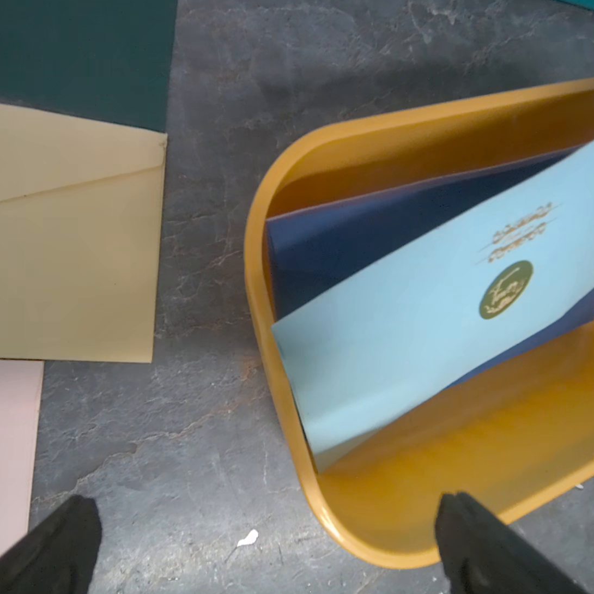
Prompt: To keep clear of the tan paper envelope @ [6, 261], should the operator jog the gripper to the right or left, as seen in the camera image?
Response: Right

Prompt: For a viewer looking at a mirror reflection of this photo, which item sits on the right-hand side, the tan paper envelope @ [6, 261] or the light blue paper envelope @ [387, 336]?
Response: The tan paper envelope

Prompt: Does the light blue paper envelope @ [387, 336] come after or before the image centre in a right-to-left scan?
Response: Before

